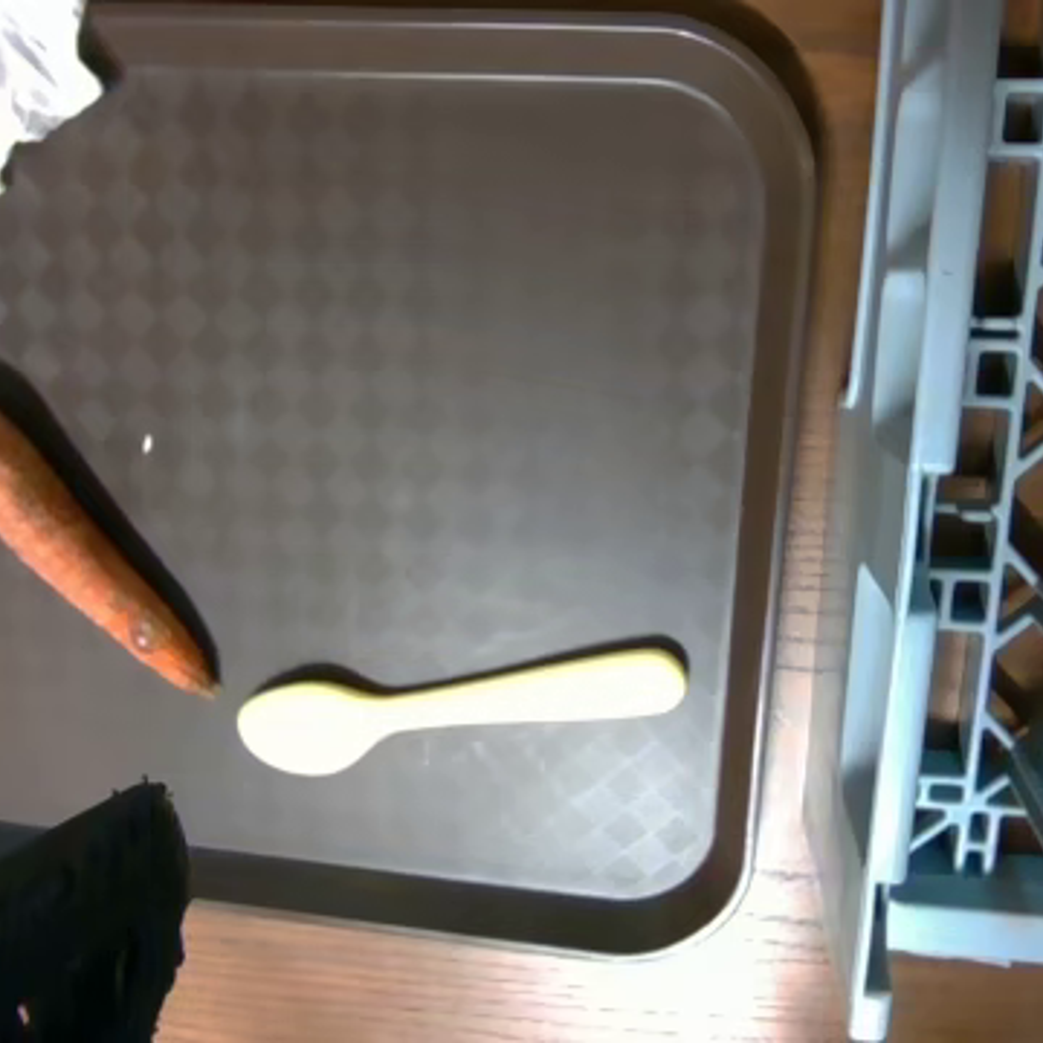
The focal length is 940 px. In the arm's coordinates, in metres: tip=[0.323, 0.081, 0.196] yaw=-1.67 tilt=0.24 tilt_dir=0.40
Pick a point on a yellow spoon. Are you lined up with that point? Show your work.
Yellow spoon: pixel (311, 722)
Going straight down, the gripper lands at: (709, 490)
Offset right in the image ≈ -0.134 m
Offset up in the image ≈ -0.086 m
Image right, in the arm's axes = (cos(yaw), sin(yaw)) = (cos(-1.67), sin(-1.67)) = (-0.099, -0.995)
Image up, in the arm's axes = (-sin(yaw), cos(yaw)) = (0.995, -0.099)
Move = offset right × image right + offset up × image up = -0.134 × (-0.099, -0.995) + (-0.086) × (0.995, -0.099) = (-0.072, 0.142) m
Target = tip + move = (0.323, 0.081) + (-0.072, 0.142) = (0.251, 0.223) m
Length of the move = √((-0.072)² + 0.142²) = 0.159 m
Lined up (within 0.02 m)? 0.159 ≥ 0.02, so no
